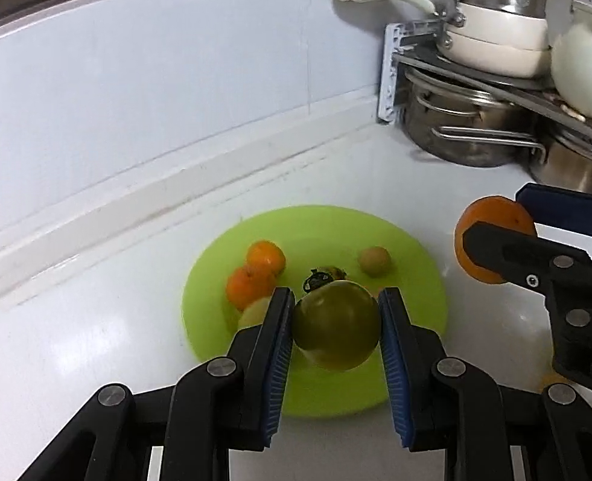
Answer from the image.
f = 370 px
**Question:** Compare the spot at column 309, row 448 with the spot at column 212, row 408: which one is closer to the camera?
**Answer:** The spot at column 212, row 408

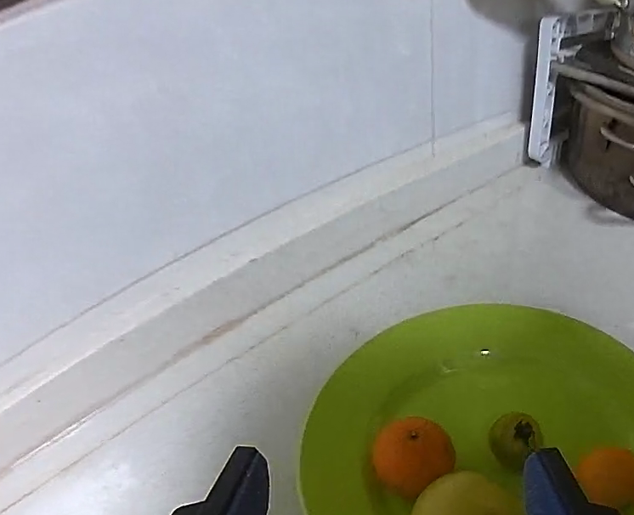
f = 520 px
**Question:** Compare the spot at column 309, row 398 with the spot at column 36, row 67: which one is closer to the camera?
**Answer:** The spot at column 36, row 67

